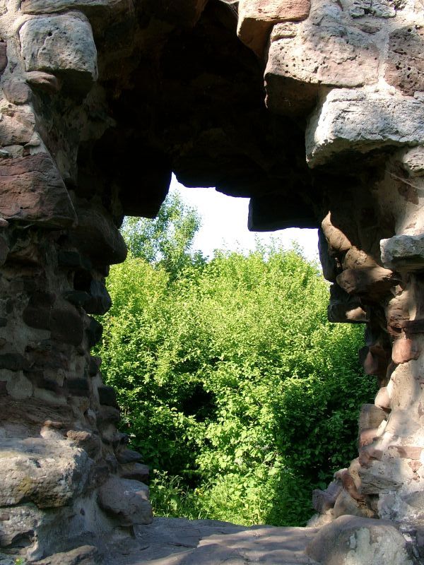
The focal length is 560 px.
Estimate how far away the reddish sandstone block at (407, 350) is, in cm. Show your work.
Edges: (404, 335), (404, 363)
Real span ~ 14.6 cm
Span in the image = 363 - 335 = 28 px
Distance = focal length * real span / span in the image = 560 * 14.6 / 28 = 292.0 cm
